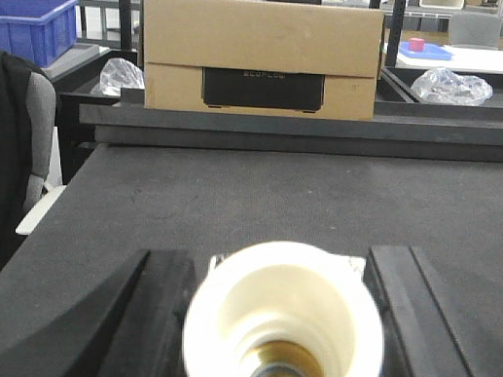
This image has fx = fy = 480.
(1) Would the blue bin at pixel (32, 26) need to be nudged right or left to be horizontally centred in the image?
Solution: right
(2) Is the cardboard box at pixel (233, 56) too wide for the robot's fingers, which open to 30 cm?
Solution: no
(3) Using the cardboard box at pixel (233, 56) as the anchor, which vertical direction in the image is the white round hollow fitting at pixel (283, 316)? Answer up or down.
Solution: down
